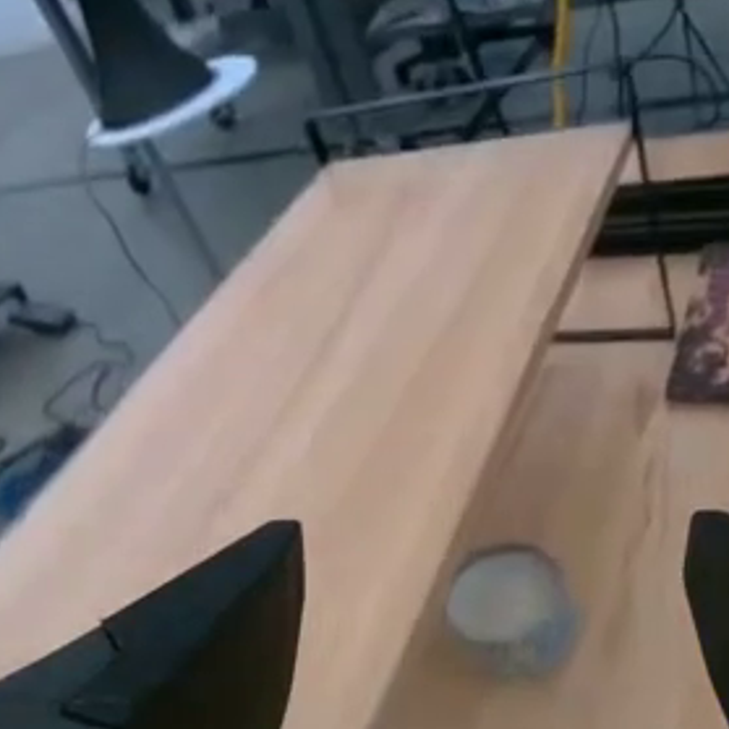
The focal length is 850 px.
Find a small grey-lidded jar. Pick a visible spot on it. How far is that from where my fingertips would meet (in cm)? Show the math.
Where the fingertips would meet: pixel (509, 556), depth ≈ 11.0 cm
Small grey-lidded jar: pixel (508, 610), depth ≈ 38.0 cm
Forward = object depth − fingertip depth = 38.0 − 11.0 = 27.0 cm
Right of the fingertips ≈ 2.5 cm
Down from the fingertips ≈ 7.1 cm
Total distance = √(forward² + right² + down²) = √(27.0² + 2.5² + 7.1²) = 28.0 cm
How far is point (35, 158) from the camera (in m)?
4.00
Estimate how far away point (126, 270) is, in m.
2.83
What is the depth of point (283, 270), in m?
0.45
